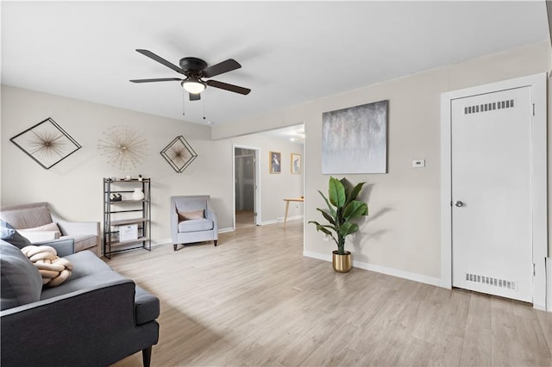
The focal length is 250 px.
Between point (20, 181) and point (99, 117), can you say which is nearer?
point (20, 181)

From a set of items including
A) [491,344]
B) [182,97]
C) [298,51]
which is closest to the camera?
[491,344]

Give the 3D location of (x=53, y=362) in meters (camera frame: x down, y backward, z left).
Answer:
(0.85, -1.18, 1.05)

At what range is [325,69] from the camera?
2.83 metres

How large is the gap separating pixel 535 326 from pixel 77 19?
4.35 metres

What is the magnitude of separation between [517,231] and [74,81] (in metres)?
5.20

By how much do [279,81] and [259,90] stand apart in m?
0.43

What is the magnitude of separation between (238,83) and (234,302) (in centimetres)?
257

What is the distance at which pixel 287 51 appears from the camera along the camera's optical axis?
2426 millimetres

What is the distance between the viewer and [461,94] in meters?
2.67

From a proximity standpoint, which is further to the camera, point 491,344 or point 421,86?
point 421,86

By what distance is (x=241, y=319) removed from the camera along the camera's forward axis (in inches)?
84.4

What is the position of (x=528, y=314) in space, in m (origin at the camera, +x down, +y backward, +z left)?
(1.14, -2.18, -2.19)

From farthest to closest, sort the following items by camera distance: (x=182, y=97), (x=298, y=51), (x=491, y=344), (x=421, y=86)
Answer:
1. (x=182, y=97)
2. (x=421, y=86)
3. (x=298, y=51)
4. (x=491, y=344)

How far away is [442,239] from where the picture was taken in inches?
109

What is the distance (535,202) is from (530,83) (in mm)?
1101

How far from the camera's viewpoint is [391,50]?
2.43 m

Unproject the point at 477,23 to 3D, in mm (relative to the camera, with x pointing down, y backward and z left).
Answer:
(-1289, -2020, -1623)

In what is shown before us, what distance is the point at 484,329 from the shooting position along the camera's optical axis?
1.98m

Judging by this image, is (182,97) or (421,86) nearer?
(421,86)

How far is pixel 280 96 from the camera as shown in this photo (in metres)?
3.73

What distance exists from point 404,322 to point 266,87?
2993mm

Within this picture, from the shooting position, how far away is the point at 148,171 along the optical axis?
4.67m
